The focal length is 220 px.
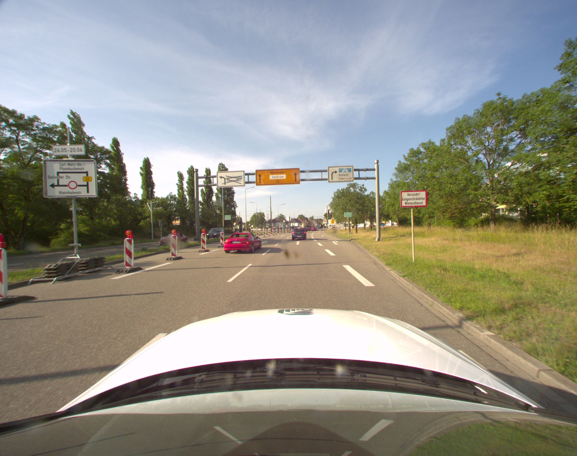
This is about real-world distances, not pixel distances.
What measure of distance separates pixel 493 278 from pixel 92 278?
39.0 ft

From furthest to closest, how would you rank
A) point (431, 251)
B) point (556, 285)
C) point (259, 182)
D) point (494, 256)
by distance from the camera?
point (259, 182) → point (431, 251) → point (494, 256) → point (556, 285)

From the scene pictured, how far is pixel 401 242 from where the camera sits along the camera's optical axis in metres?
16.1

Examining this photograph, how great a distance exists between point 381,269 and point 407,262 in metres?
0.86

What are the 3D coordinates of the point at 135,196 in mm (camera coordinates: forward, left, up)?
(30589, 22336, 4262)

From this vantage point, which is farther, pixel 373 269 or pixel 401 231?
pixel 401 231

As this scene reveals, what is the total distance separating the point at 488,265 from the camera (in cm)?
713

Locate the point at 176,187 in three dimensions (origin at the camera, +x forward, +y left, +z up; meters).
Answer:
(78.47, 42.15, 14.21)

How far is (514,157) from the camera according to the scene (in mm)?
13698

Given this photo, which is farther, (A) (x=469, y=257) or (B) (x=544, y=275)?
(A) (x=469, y=257)

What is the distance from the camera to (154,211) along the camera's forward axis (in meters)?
48.3

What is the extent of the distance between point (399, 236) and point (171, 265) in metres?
21.0

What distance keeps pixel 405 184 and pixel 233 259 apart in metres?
23.8

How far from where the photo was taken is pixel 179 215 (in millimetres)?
50974

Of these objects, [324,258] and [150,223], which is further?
[150,223]

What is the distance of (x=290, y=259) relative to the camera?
9985 millimetres

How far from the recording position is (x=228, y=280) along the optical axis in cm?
628

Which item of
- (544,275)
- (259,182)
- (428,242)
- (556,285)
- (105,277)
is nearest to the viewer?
(556,285)

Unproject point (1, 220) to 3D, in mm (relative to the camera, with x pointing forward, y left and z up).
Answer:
(18874, 25489, 571)

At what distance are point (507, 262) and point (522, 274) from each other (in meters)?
1.69

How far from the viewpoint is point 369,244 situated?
15.9m

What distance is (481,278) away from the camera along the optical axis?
5.60 m

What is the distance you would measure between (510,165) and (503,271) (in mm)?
15112
